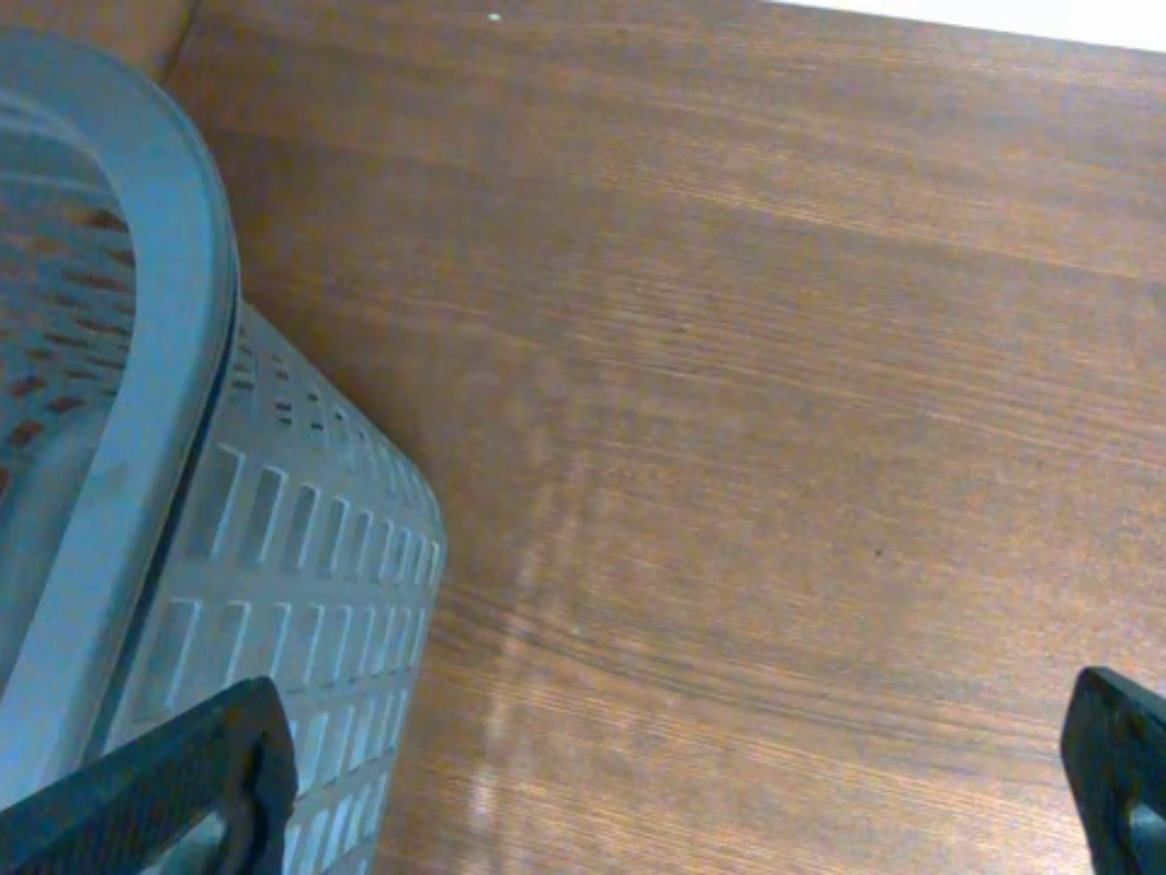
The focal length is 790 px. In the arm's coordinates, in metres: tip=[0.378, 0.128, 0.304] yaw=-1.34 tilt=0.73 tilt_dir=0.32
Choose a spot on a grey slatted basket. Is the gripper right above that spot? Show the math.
Grey slatted basket: at (176, 543)
Going straight down, the gripper lands at: (733, 675)
Offset right in the picture ~ -0.103 m
Offset up in the picture ~ 0.028 m
Picture right, in the arm's axes = (cos(yaw), sin(yaw)) = (cos(-1.34), sin(-1.34)) = (0.229, -0.973)
Picture up, in the arm's axes = (-sin(yaw), cos(yaw)) = (0.973, 0.229)
Move = offset right * picture right + offset up * picture up = -0.103 * (0.229, -0.973) + 0.028 * (0.973, 0.229) = (0.004, 0.107) m
Goal = tip + move = (0.378, 0.128) + (0.004, 0.107) = (0.382, 0.235) m
Length of the move = sqrt(0.004**2 + 0.107**2) = 0.107 m
Lined up (within 0.02 m)? 0.107 >= 0.02, so no
